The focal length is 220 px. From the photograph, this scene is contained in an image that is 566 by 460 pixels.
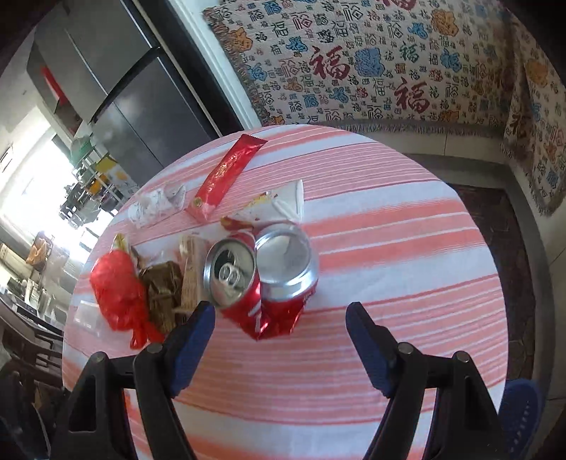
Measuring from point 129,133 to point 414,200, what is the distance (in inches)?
47.31

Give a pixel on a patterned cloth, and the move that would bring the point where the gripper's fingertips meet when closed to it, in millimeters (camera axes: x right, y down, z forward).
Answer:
[388, 71], offset (312, -532, 289)

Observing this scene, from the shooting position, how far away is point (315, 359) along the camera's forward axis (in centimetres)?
12.5

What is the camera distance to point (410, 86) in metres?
0.432

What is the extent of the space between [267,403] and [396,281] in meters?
0.122

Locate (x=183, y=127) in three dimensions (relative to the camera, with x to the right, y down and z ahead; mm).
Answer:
(-398, -475, 735)

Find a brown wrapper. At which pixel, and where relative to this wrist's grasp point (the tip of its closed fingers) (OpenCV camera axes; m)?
(162, 294), offset (-0.107, 0.010, 0.043)

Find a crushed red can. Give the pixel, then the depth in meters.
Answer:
[261,279], 0.139 meters

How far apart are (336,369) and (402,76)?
0.717 meters

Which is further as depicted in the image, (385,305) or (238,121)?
(238,121)

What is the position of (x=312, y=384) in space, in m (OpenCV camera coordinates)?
(0.020, 0.090, 0.116)

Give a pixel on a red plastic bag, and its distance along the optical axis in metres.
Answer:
(120,294), 0.141 metres

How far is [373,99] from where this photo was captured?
52.2cm

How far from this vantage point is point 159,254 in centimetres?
23.8

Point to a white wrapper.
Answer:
(283, 202)

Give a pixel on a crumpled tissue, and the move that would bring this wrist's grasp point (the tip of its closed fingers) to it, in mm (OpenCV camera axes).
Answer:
(155,205), offset (-165, -86, 120)

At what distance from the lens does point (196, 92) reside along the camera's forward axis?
0.580 m

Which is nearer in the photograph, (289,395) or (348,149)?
(289,395)

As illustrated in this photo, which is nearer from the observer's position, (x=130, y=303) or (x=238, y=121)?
(x=130, y=303)

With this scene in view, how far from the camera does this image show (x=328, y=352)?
0.125m

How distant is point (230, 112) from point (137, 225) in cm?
57.2

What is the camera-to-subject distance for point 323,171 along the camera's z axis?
0.711 feet

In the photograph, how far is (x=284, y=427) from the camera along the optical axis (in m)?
0.103
